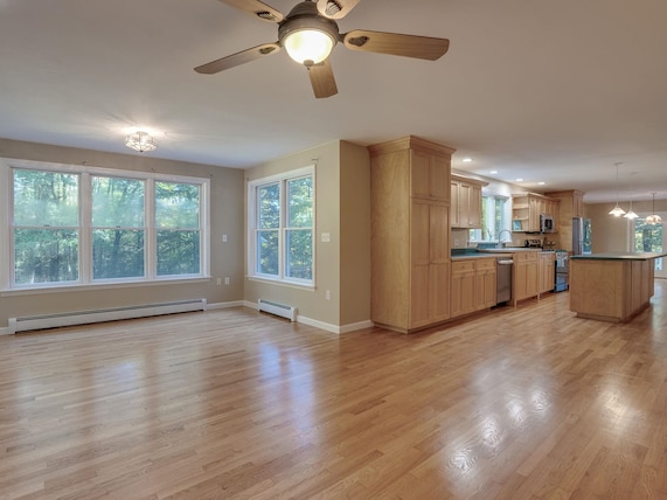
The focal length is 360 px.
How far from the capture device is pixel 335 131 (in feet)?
13.7

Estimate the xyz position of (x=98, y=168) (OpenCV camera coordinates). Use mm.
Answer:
(-3324, -1148, 4977)

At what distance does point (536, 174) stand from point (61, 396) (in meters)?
7.62

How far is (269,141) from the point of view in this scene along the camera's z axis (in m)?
4.57

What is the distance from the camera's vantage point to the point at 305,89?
295 centimetres

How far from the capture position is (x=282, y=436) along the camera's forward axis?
218 centimetres

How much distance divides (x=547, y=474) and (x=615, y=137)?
421 centimetres

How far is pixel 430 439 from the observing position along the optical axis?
217cm

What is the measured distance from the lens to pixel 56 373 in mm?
3100

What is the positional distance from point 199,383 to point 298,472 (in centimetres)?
145

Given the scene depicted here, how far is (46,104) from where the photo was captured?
10.5ft

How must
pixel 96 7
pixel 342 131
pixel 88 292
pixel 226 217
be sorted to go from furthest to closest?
pixel 226 217 > pixel 88 292 > pixel 342 131 > pixel 96 7

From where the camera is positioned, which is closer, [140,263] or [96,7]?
[96,7]

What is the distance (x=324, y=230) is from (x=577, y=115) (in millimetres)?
2969

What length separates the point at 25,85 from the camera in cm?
279

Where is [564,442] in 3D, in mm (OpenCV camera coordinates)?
(1343, 1120, 2170)

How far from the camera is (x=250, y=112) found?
3.49 m

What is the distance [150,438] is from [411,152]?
394 centimetres

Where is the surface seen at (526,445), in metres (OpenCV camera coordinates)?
(1.10, 1.12, 2.12)

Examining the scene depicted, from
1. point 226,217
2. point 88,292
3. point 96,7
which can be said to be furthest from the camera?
point 226,217

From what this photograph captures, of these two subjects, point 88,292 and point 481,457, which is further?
point 88,292

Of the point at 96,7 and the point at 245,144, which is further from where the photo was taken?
the point at 245,144

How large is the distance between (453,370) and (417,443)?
1.33 m
